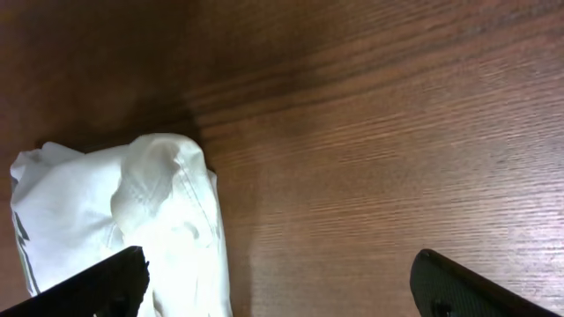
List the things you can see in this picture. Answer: A crumpled white cloth, a brown wooden surface and two black gripper tips.
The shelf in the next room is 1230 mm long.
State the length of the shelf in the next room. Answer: The shelf in the next room is 1230 mm long.
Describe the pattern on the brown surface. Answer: It has streaky wood grain running diagonally in darker and lighter bands.
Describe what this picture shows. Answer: A rumpled piece of pale fabric lies on a dark wooden surface at the left, with the dark tips of a gripper showing along the bottom edge.
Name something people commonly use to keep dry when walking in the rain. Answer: An umbrella
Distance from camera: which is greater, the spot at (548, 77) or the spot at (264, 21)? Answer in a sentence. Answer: From the camera's viewpoint, the farther of the spot at (548, 77) and the spot at (264, 21) is the spot at (264, 21).
